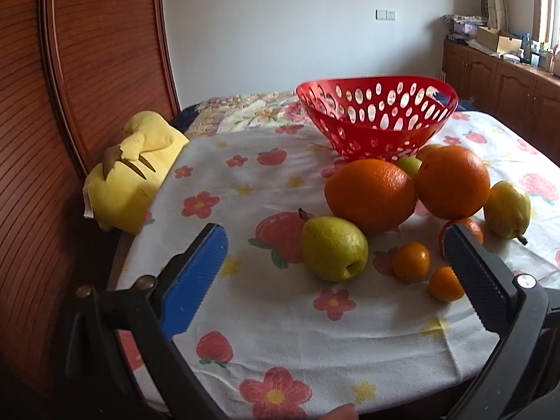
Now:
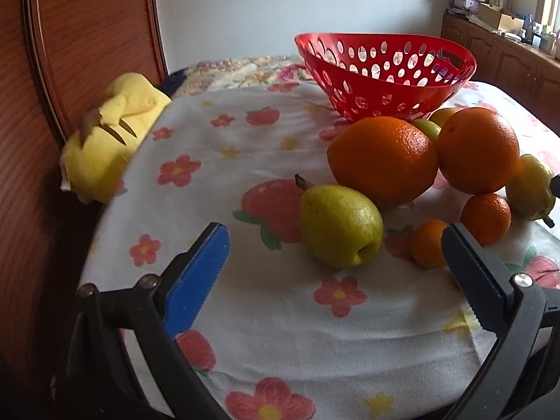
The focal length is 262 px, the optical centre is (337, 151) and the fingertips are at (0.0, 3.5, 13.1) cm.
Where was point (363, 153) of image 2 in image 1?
[351, 190]
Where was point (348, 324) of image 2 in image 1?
[340, 326]
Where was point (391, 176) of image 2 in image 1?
[374, 208]
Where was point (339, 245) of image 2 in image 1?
[330, 262]
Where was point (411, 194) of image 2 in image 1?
[393, 221]
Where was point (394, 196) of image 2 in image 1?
[378, 224]
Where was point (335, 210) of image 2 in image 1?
[327, 236]
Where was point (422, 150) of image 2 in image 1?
[400, 186]
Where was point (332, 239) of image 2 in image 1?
[325, 258]
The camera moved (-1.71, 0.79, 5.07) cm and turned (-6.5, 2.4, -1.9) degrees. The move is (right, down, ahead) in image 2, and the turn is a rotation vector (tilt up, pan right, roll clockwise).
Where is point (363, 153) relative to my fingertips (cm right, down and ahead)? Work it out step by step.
Same point in image 1: (351, 190)
Lens distortion: small
Corrected for the turn = (351, 190) rotated by (6.5, -2.4, 1.9) degrees = (339, 160)
Parallax in x = 339 - 363 = -24 px
Pixels from centre = 339 - 337 = 2 px
Depth = (focal length * move right - pixels from centre * move ahead) / parallax = (262 * (-1.71) - 2 * 5.07) / (-24) = (-448.02 - 10.14) / (-24) = -458.16 / (-24) = 19.1 cm
Right of the camera = (x - centre x) * depth / focal length = (363 - 337) * 19.1 / 262 = 1.9 cm
Down from the camera = (y - centre y) * depth / focal length = (153 - 151) * 19.1 / 262 = 0.1 cm
Offset = (right, down, depth) - fingertips = (1.9, 0.1, 19.1) - (0.0, 3.5, 13.1) = (1.9, -3.4, 6.0) cm
Would closing now pinch that exact spot? no
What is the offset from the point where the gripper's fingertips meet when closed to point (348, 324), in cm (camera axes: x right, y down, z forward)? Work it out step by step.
Same point in image 1: (340, 326)
Lens distortion: too large to triangulate
Depth ~ 14.7 cm
Right of the camera ~ 0.7 cm
Down from the camera ~ 11.6 cm
Offset = (right, down, depth) - fingertips = (0.7, 11.6, 14.7) - (0.0, 3.5, 13.1) = (0.7, 8.1, 1.6) cm
Would closing now pinch that exact spot? no
